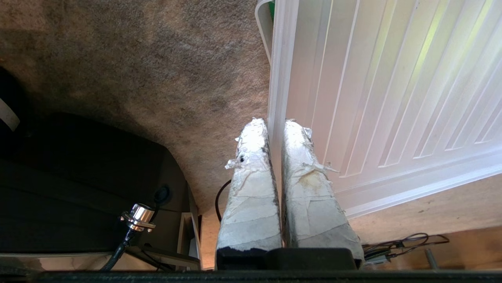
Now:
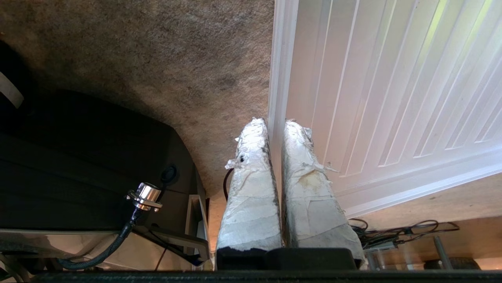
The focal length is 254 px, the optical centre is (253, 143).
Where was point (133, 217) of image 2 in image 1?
[127, 238]
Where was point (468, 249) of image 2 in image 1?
[460, 261]
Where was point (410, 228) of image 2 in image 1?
[401, 242]
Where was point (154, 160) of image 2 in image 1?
[147, 180]
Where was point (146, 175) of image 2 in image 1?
[139, 196]
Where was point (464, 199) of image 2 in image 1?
[451, 212]
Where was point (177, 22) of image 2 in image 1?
[171, 50]
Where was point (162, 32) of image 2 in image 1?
[157, 58]
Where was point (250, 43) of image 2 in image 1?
[240, 69]
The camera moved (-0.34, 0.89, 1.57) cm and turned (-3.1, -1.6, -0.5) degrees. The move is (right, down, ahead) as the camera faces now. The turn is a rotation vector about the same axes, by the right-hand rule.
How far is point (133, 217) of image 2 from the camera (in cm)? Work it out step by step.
In image 1: (127, 238)
Lens distortion: small
Without the rotation = (127, 238) rotated by (3.1, 1.6, 0.5) degrees = (137, 220)
Disparity in x = 137 - 133 = 4 px, too small to triangulate
Depth ≈ 27.7 cm
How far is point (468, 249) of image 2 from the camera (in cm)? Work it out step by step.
In image 1: (460, 261)
Lens distortion: small
Without the rotation = (460, 261) rotated by (3.1, 1.6, 0.5) degrees = (466, 249)
Disparity in x = 466 - 468 = -2 px, too small to triangulate
Depth ≈ 159.2 cm
